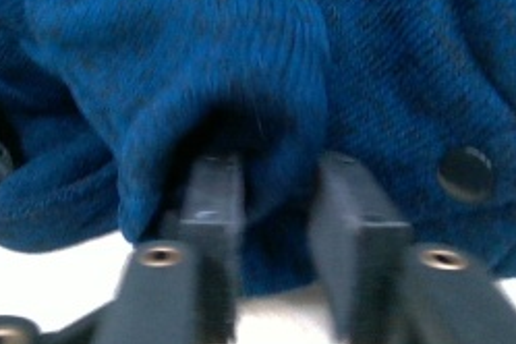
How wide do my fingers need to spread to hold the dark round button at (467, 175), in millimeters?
Roughly 13 mm.
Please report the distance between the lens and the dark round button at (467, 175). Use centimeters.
Its depth is about 10.1 cm.
